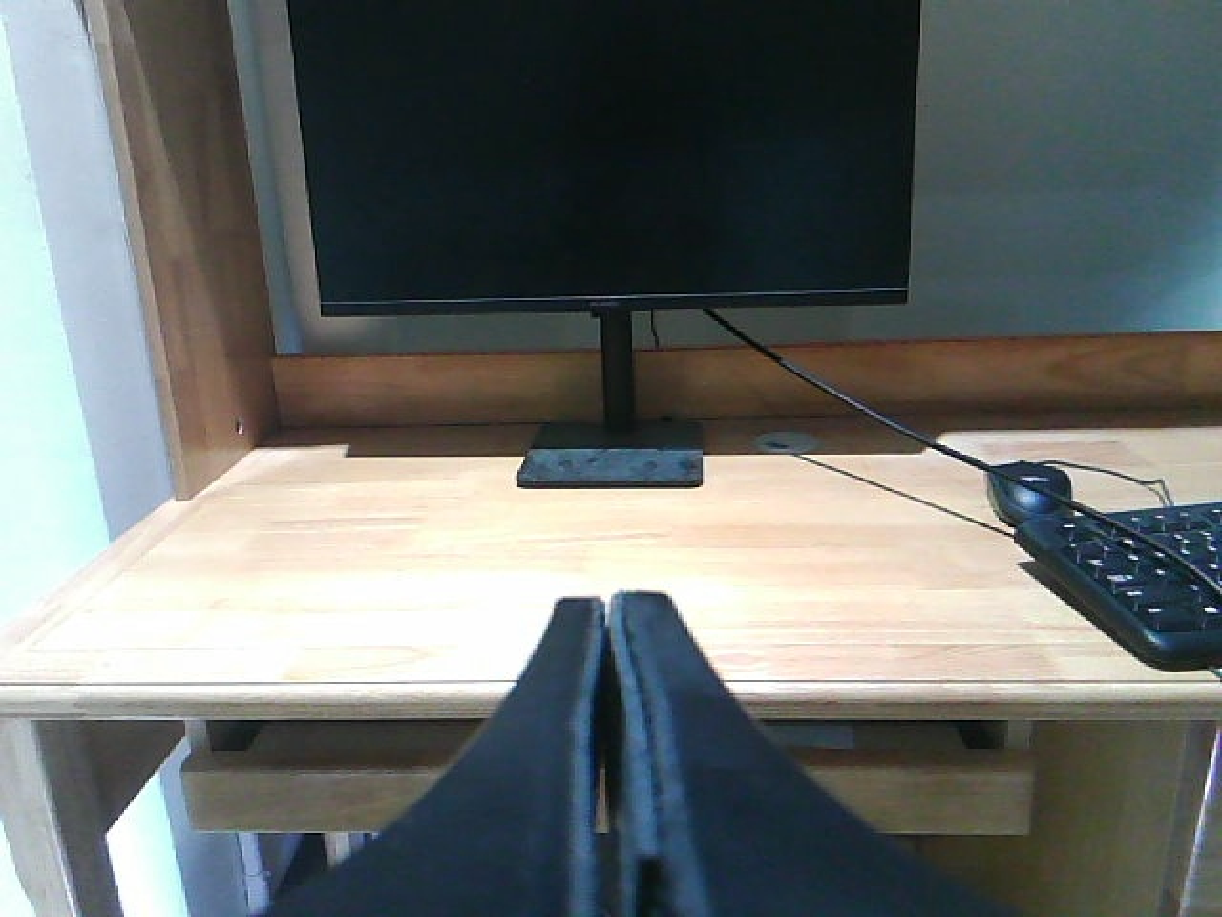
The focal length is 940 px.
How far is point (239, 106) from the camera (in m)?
0.956
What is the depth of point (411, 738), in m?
0.601
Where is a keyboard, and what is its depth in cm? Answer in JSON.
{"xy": [1146, 575], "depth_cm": 59.5}
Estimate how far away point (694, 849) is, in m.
0.066
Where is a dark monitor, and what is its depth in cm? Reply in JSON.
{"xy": [602, 155], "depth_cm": 82.2}
